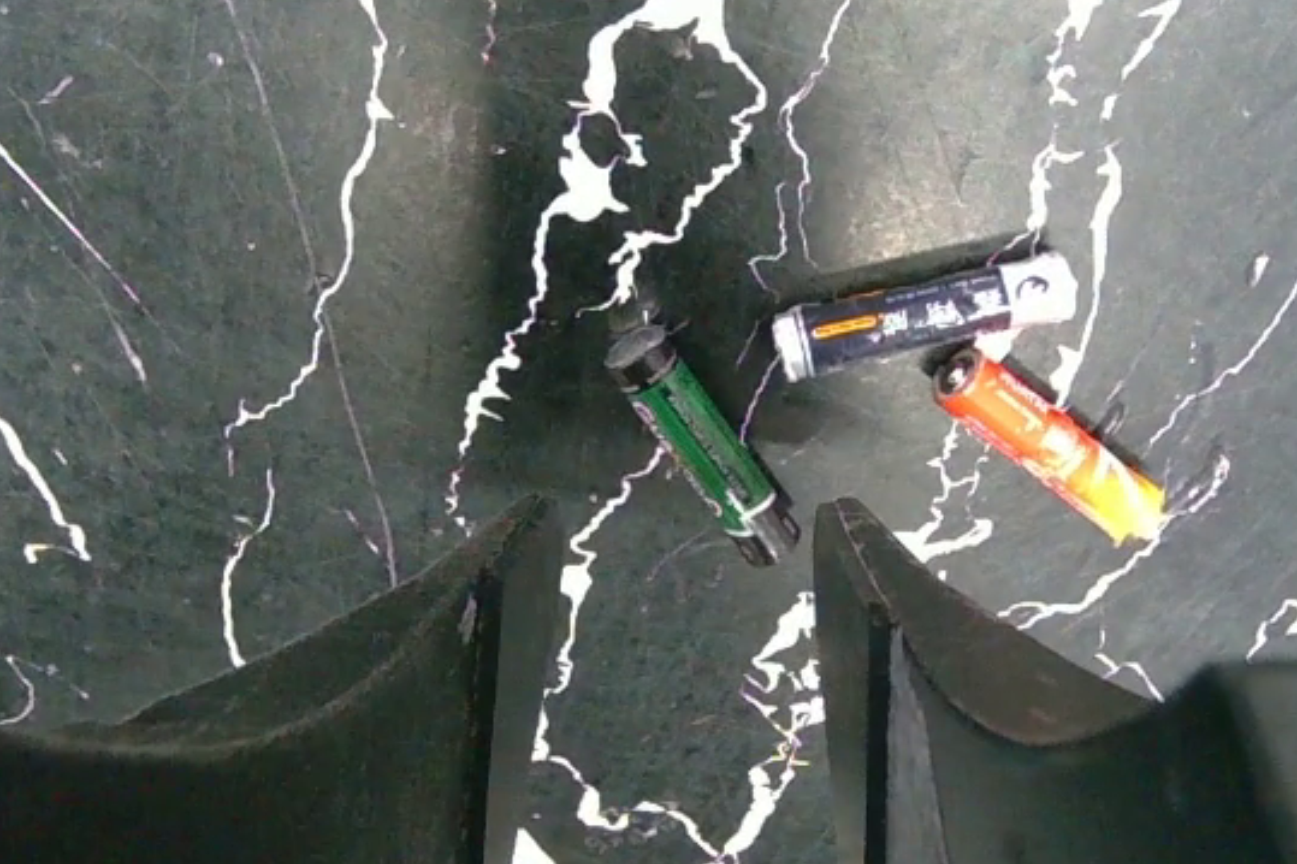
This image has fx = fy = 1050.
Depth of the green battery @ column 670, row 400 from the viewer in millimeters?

Maybe 155 millimeters.

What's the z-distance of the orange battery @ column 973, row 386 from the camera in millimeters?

Roughly 151 millimeters from the viewpoint.

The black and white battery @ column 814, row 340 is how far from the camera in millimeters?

Close to 147 millimeters.

